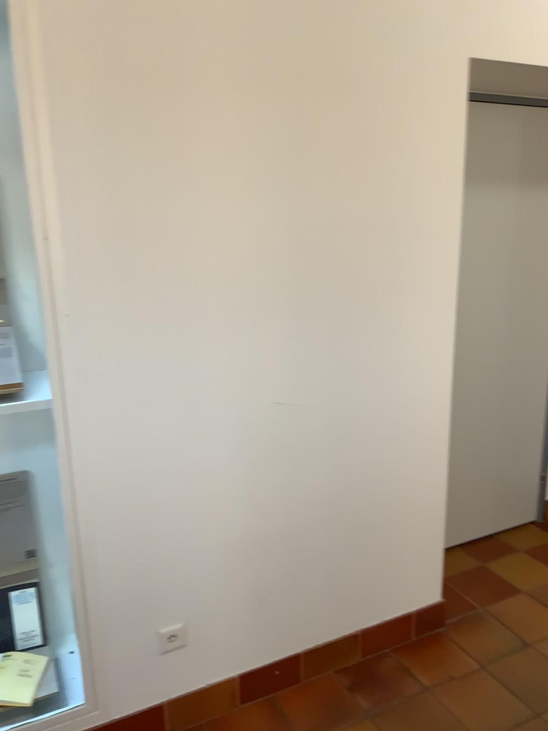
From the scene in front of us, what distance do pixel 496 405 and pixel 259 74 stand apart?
2.00 metres

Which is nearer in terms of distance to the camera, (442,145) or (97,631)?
(97,631)

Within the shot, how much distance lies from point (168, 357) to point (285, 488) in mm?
617

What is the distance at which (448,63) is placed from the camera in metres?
1.99

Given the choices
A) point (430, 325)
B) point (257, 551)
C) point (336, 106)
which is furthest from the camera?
point (430, 325)

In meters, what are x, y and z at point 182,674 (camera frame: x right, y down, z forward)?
(-0.29, 1.02, 1.96)

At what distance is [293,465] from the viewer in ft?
6.57

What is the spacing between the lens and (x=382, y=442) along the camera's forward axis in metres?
2.16

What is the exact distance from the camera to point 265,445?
1.94m

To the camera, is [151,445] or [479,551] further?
[479,551]

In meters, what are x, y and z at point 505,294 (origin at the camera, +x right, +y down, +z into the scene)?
(1.09, -0.30, 2.83)

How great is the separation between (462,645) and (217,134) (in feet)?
6.66

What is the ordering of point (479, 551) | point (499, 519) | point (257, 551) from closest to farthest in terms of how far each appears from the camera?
point (257, 551), point (479, 551), point (499, 519)

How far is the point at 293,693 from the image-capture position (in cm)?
209

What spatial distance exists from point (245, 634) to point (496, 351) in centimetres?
173

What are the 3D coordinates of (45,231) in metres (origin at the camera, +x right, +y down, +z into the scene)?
(-0.57, -0.31, 1.51)

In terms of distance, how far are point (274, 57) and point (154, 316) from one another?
801 millimetres

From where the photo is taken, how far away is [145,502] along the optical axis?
178cm

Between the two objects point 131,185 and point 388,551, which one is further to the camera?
point 388,551

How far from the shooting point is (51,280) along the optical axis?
153 cm

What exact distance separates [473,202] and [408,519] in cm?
143

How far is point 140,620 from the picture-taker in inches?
73.0

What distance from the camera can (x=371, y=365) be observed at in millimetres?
2072
